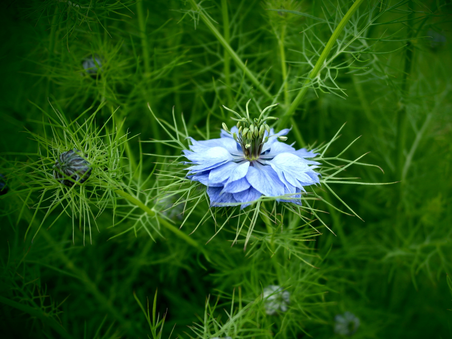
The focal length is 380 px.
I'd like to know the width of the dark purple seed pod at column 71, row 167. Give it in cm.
approximately 1.1 centimeters

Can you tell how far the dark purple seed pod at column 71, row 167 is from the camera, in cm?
approximately 11.2 centimeters

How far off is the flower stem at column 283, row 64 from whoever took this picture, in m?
approximately 0.151 meters

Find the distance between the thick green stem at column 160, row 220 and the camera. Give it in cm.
approximately 13.2 centimeters

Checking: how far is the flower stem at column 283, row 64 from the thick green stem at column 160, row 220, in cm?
approximately 7.6 centimeters

